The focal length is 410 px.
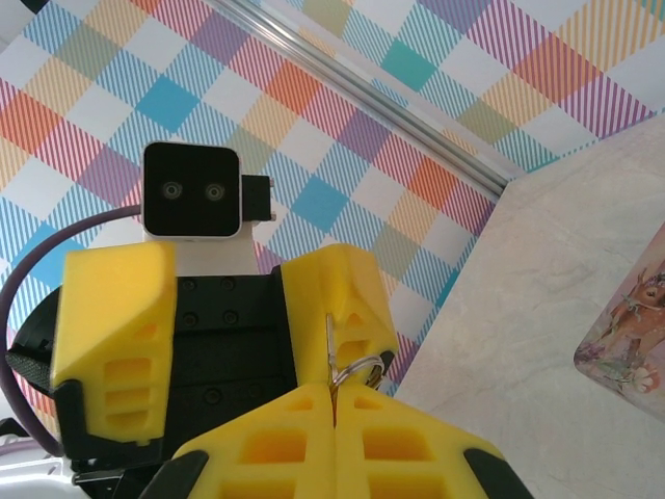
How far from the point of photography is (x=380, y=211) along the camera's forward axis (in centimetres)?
83.0

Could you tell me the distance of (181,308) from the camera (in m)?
0.160

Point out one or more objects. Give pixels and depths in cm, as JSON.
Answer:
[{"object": "key", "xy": [330, 353], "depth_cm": 11.2}, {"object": "pink tin", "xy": [636, 338], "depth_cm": 25.7}]

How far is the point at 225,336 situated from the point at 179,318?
0.064ft

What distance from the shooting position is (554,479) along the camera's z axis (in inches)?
13.76

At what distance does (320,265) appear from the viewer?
4.66 inches

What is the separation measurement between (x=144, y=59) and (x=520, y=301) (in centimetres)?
78.3

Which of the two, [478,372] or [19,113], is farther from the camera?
[19,113]

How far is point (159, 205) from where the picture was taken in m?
0.175

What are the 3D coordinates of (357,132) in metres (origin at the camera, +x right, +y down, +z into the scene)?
(0.063, -0.244, 0.841)

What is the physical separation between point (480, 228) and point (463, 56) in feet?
1.192

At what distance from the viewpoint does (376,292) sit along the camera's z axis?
11.5 cm

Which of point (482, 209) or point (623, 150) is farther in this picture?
point (482, 209)

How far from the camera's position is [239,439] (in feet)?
0.221

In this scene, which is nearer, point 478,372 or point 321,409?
point 321,409

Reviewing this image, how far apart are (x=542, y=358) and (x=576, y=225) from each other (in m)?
0.195

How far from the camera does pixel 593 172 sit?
565 mm

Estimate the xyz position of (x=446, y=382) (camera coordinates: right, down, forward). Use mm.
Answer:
(173, 192, 595)
